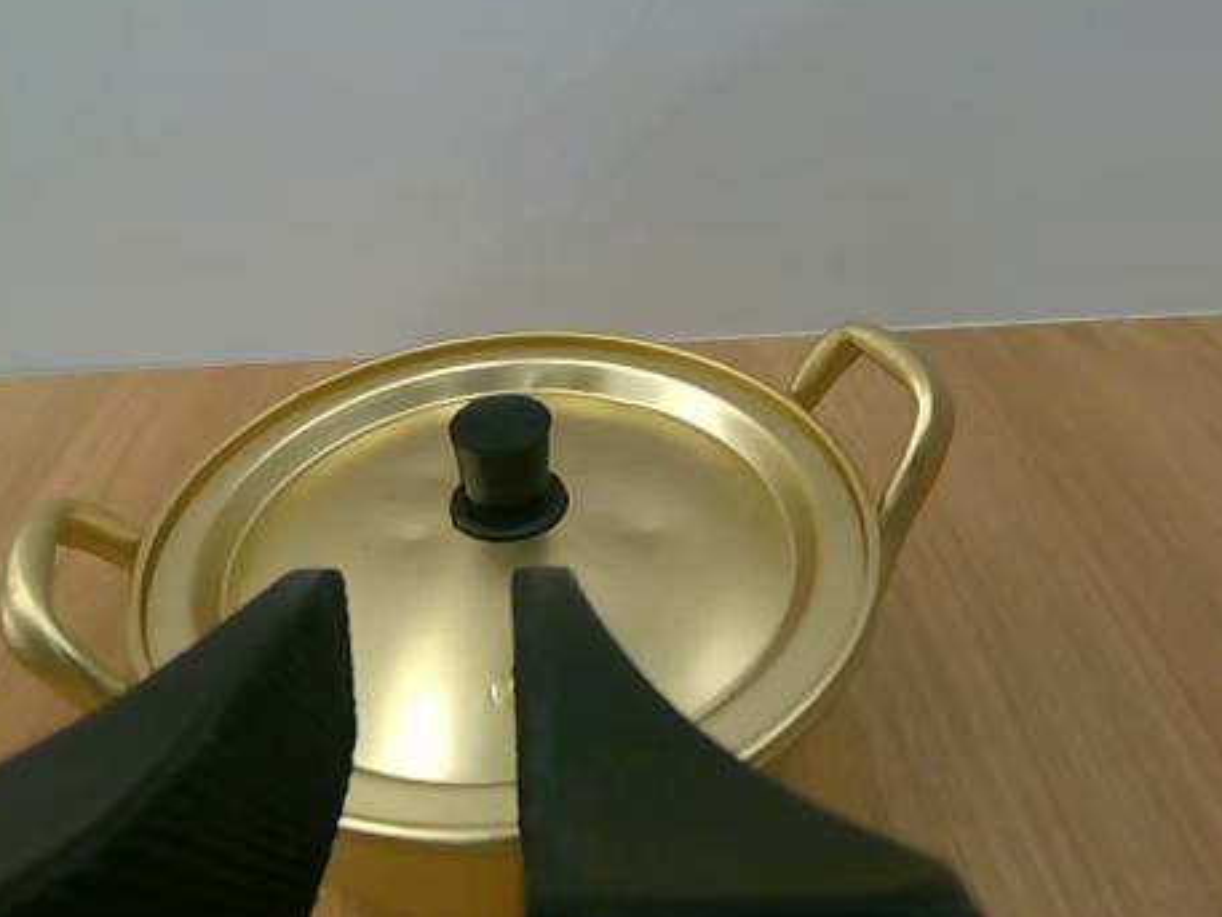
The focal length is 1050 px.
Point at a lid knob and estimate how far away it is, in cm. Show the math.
Pixel: (509, 498)
Opposite edges: (509, 397), (509, 541)
Span in pixels = 541 − 397 = 144 px
Actual span ≈ 3.1 cm
Distance from the camera = focal length × actual span / span in pixels = 1050 × 3.1 / 144 = 22.6 cm
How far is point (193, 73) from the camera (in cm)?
38.7
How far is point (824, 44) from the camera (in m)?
0.375
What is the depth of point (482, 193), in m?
0.409
